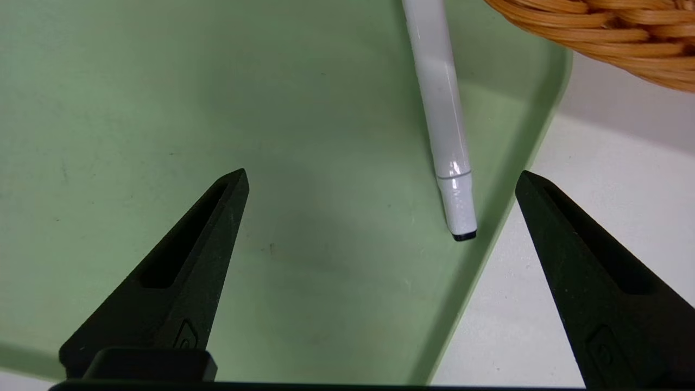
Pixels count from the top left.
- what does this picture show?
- a gripper's two dark fingers are over a pale green surface with a white marker on it, and part of a woven basket shows in the top right corner.
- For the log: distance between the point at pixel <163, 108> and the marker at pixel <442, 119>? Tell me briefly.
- Roughly 13.1 cm in a straight line.
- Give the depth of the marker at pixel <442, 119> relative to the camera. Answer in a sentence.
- That's 15.1 cm.
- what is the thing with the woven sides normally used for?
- it's normally used for holding or carrying things.
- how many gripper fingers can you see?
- there are two.
